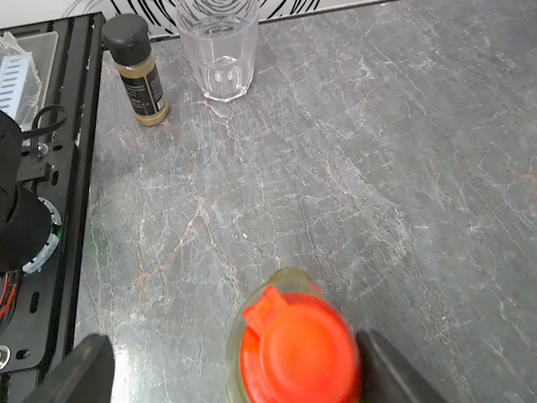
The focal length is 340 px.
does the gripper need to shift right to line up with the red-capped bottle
Yes.

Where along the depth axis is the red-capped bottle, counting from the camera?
~7.6 centimetres.

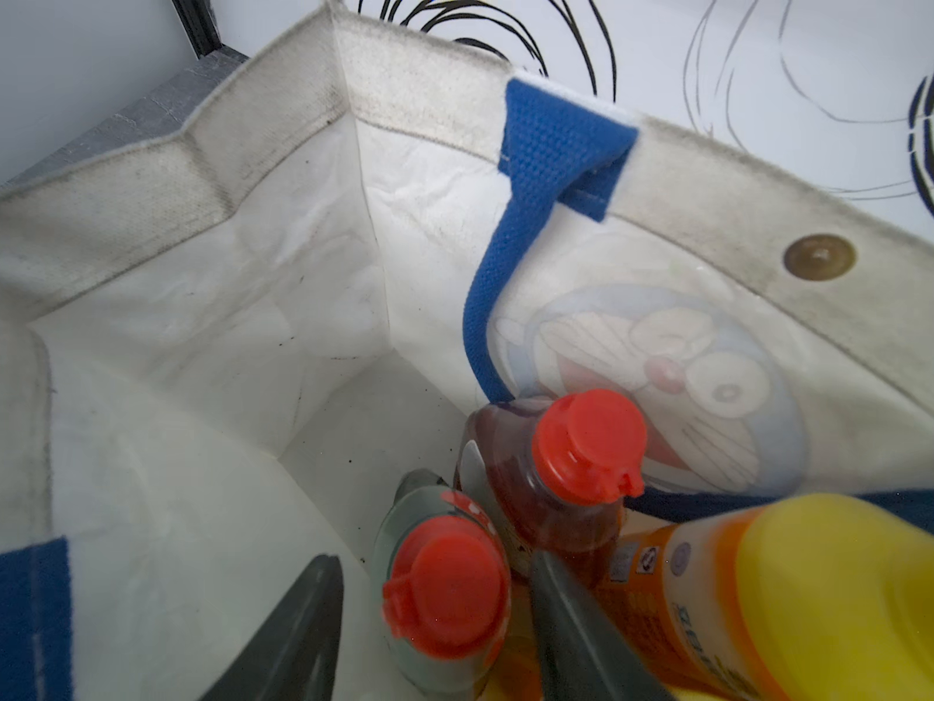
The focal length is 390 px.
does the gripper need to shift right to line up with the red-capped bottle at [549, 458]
Yes.

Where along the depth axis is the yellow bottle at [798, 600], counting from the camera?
~9.3 centimetres.

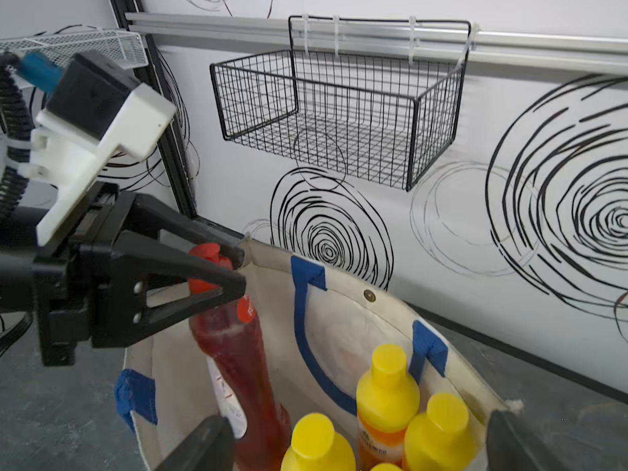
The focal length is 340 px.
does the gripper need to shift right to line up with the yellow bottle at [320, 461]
No.

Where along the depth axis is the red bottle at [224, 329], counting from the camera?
~23.8 centimetres.

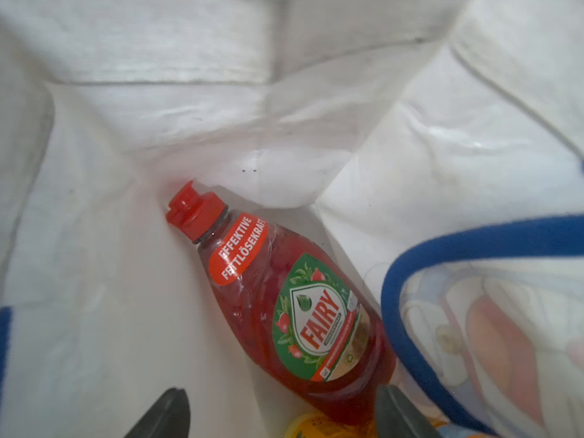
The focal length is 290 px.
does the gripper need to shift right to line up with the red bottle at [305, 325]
Yes.

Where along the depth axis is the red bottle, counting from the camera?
~19.4 centimetres.

